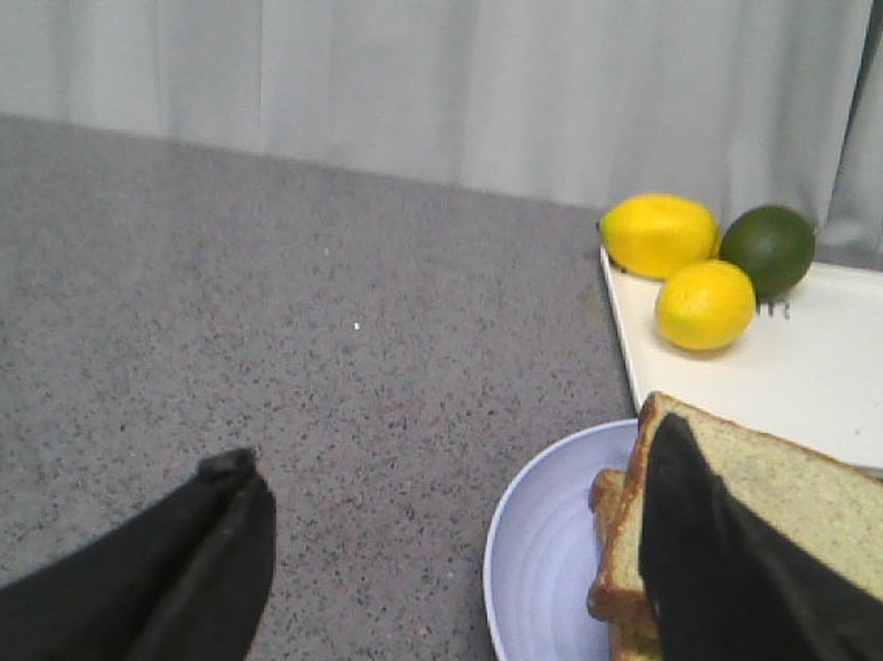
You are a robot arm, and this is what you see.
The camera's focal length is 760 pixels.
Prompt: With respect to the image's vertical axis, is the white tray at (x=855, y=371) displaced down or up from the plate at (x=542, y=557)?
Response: up

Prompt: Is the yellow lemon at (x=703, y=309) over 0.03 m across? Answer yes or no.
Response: yes

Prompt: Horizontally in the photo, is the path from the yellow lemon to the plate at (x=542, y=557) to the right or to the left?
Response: left

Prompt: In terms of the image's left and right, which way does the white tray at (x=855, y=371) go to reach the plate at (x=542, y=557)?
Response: left

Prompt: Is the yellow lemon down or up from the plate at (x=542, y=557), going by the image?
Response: up

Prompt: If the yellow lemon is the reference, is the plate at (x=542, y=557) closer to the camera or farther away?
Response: closer

